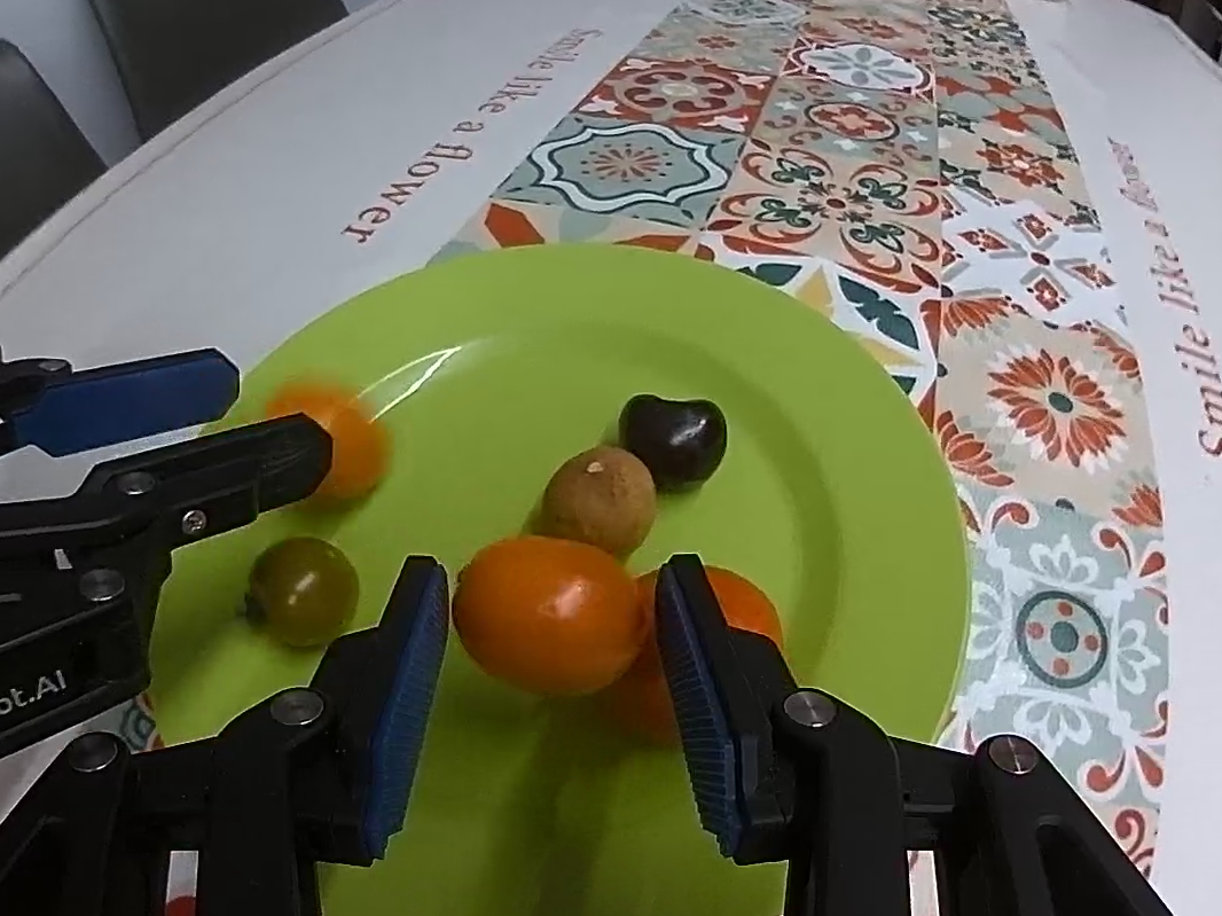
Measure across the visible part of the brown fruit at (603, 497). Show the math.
Real size ≈ 2.7 cm
Edges: (549, 480), (655, 514)
Apparent size = sqrt((655 - 549)^2 + (514 - 480)^2) = 111 px
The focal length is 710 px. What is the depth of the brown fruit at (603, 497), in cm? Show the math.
Distance from the camera = focal length * real size / apparent size = 710 * 2.7 / 111 = 17.3 cm
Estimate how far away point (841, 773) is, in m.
0.063
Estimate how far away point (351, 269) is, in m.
0.290
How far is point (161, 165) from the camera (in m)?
0.400
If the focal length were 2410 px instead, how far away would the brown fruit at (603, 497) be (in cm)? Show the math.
Distance from the camera = focal length * real size / apparent size = 2410 * 2.7 / 111 = 58.6 cm
